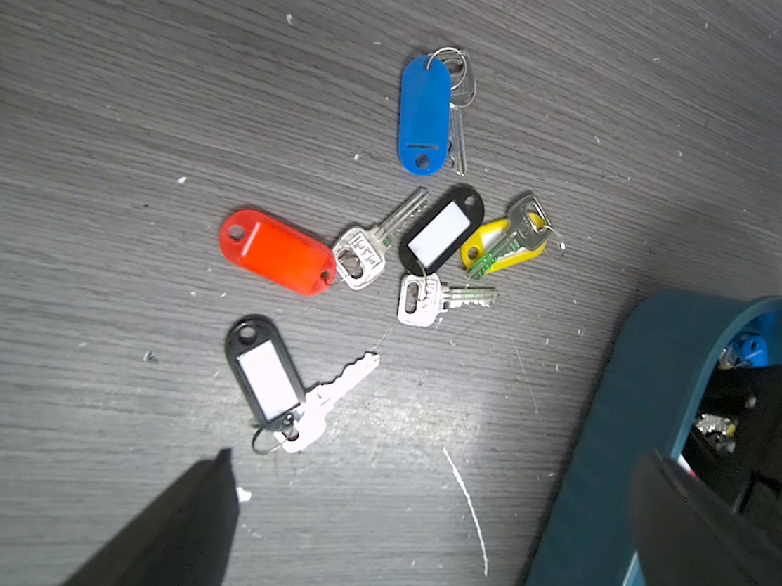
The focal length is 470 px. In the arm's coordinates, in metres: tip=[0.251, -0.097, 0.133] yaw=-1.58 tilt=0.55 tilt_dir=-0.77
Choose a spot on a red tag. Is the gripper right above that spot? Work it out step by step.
Red tag: pixel (265, 246)
Spot straight below the gripper: (315, 323)
Gap right in the image: about -0.021 m
Gap up in the image: about 0.033 m
Image right, in the arm's axes = (cos(yaw), sin(yaw)) = (cos(-1.58), sin(-1.58)) = (-0.009, -1.000)
Image up, in the arm's axes = (-sin(yaw), cos(yaw)) = (1.000, -0.009)
Move = gap right * image right + gap up * image up = -0.021 * (-0.009, -1.000) + 0.033 * (1.000, -0.009) = (0.033, 0.021) m
New position = tip + move = (0.251, -0.097) + (0.033, 0.021) = (0.284, -0.076) m
Length of the move = sqrt(0.033^2 + 0.021^2) = 0.039 m
Lined up (within 0.02 m)? 0.039 >= 0.02, so no
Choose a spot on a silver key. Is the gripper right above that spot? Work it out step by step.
Silver key: pixel (358, 249)
Spot straight below the gripper: (315, 323)
Gap right in the image: about 0.019 m
Gap up in the image: about 0.029 m
Image right, in the arm's axes = (cos(yaw), sin(yaw)) = (cos(-1.58), sin(-1.58)) = (-0.009, -1.000)
Image up, in the arm's axes = (-sin(yaw), cos(yaw)) = (1.000, -0.009)
Move = gap right * image right + gap up * image up = 0.019 * (-0.009, -1.000) + 0.029 * (1.000, -0.009) = (0.029, -0.019) m
New position = tip + move = (0.251, -0.097) + (0.029, -0.019) = (0.280, -0.116) m
Length of the move = sqrt(0.029^2 + (-0.019)^2) = 0.035 m
Lined up (within 0.02 m)? 0.035 >= 0.02, so no
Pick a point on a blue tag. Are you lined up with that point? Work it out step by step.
Blue tag: pixel (424, 103)
Spot straight below the gripper: (315, 323)
Gap right in the image: about 0.047 m
Gap up in the image: about 0.089 m
Image right, in the arm's axes = (cos(yaw), sin(yaw)) = (cos(-1.58), sin(-1.58)) = (-0.009, -1.000)
Image up, in the arm's axes = (-sin(yaw), cos(yaw)) = (1.000, -0.009)
Move = gap right * image right + gap up * image up = 0.047 * (-0.009, -1.000) + 0.089 * (1.000, -0.009) = (0.089, -0.048) m
New position = tip + move = (0.251, -0.097) + (0.089, -0.048) = (0.340, -0.145) m
Length of the move = sqrt(0.089^2 + (-0.048)^2) = 0.101 m
Lined up (within 0.02 m)? 0.101 >= 0.02, so no
